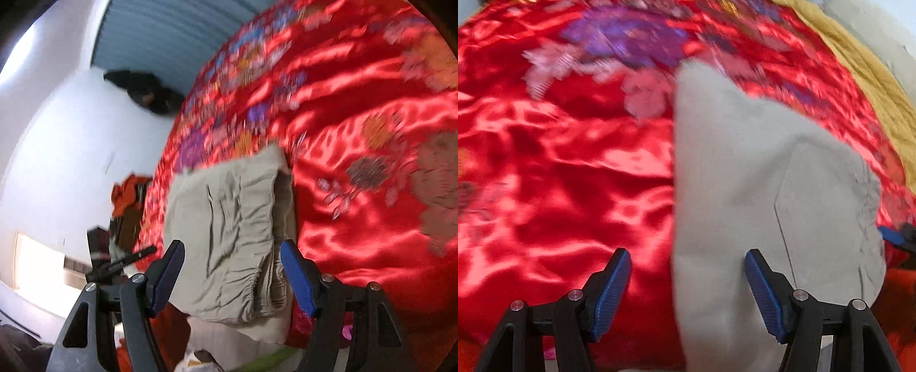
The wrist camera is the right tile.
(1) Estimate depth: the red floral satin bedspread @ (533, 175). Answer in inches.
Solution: 5.0 in
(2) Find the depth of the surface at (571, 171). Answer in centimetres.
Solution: 13.8 cm
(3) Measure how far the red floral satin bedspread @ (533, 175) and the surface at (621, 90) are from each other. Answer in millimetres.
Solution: 113 mm
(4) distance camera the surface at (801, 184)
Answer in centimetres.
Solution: 16.2 cm
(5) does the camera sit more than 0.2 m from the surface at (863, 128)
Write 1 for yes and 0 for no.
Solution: 1
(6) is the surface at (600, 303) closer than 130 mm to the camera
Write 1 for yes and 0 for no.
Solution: 1
